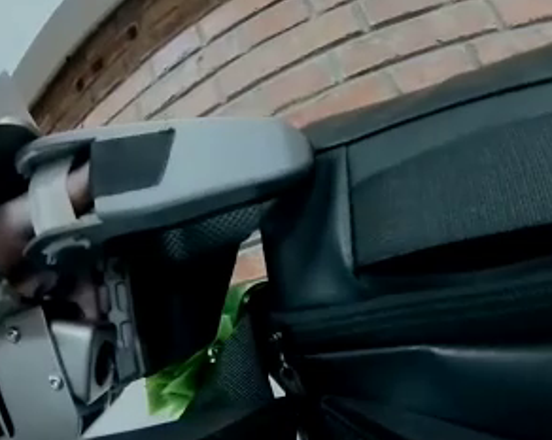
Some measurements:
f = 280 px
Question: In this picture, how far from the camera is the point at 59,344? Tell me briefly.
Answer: 10.5 centimetres.

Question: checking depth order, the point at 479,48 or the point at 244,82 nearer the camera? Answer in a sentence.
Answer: The closer one is the point at 479,48.

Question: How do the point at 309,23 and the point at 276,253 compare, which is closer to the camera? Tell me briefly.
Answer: The point at 276,253, by the look of it.

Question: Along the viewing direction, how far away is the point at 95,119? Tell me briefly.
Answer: Maybe 58.7 centimetres.

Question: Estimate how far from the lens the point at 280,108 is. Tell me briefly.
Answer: Roughly 42.3 centimetres.

